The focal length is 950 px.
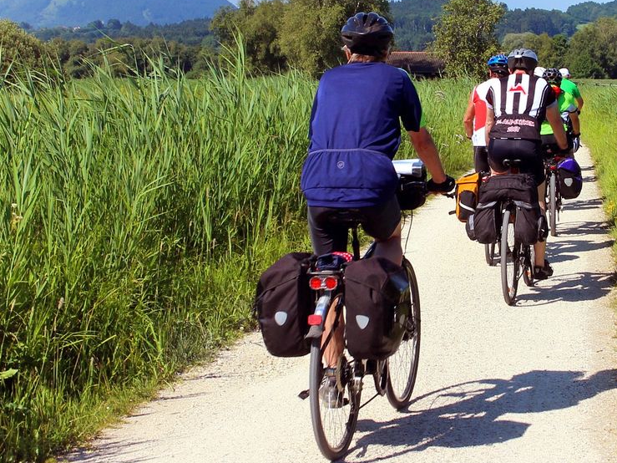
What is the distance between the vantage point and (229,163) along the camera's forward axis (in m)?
8.47

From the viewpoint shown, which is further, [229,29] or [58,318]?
[229,29]

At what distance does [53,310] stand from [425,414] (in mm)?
2189

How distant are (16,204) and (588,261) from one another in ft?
20.3

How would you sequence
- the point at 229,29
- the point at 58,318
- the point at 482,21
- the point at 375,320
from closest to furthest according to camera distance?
the point at 375,320
the point at 58,318
the point at 229,29
the point at 482,21

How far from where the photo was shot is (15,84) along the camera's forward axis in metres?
7.14

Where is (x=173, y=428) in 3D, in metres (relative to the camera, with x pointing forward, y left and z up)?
(5.19, 0.73, -1.06)

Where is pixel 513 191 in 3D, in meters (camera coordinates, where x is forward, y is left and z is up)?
(7.73, -1.70, 0.33)

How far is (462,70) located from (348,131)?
123 feet

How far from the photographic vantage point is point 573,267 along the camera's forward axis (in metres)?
9.40

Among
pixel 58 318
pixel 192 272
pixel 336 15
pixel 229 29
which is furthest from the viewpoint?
pixel 336 15

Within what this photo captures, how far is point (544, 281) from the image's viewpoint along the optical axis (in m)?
8.96

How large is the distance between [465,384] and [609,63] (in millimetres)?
77065

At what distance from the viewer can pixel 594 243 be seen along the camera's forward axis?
10.8 m

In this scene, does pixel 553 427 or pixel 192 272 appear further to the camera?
pixel 192 272

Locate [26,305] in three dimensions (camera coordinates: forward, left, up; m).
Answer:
(5.33, 1.56, -0.41)

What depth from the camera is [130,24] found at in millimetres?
10389

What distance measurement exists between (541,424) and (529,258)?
136 inches

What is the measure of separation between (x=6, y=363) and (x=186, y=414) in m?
1.02

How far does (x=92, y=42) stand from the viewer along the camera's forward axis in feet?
27.3

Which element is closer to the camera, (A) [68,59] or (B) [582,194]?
(A) [68,59]

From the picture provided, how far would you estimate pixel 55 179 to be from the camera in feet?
20.9

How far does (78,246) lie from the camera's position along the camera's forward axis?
19.3 ft
